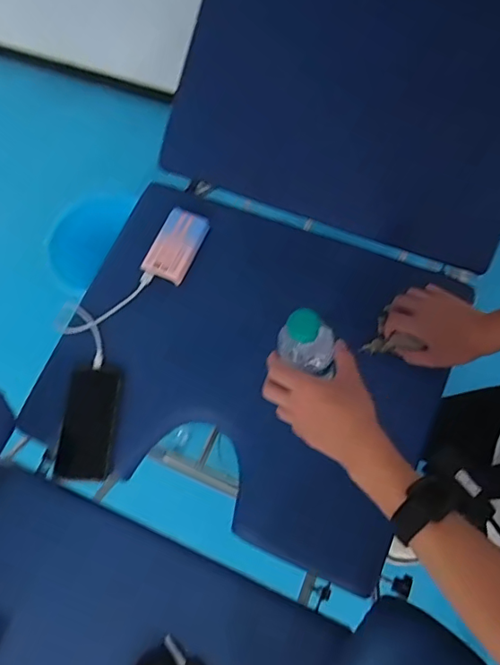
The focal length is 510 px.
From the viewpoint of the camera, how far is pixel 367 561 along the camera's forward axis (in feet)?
2.19

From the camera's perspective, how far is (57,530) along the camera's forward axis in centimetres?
68.3

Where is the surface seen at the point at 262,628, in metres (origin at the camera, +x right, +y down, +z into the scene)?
(0.015, 0.360, 0.624)

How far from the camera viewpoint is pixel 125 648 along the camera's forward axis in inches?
25.61

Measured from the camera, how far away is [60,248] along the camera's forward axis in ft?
5.08

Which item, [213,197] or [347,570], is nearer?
[347,570]

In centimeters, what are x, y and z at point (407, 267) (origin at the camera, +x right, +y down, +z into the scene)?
(24.0, -10.0, 77.5)

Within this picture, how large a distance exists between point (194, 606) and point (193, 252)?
48.6 cm

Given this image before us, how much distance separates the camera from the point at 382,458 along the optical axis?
1.529 ft

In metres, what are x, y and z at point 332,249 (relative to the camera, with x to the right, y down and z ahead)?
(0.128, -0.129, 0.787)

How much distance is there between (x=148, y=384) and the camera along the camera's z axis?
78.9cm

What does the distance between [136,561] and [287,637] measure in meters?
0.21

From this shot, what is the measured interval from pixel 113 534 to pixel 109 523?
0.02m

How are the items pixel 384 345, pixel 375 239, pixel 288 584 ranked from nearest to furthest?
pixel 384 345 → pixel 375 239 → pixel 288 584

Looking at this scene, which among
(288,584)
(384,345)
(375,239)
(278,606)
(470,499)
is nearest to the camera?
(470,499)

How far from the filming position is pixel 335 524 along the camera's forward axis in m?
0.70

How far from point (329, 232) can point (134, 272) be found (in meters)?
0.31

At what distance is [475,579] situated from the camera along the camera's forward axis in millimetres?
387

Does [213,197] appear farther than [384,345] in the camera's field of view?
Yes

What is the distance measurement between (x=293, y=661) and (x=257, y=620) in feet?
0.20

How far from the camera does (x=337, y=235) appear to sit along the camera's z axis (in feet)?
2.62

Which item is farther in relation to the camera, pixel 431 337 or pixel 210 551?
pixel 210 551

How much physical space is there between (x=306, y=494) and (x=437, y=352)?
0.28 metres
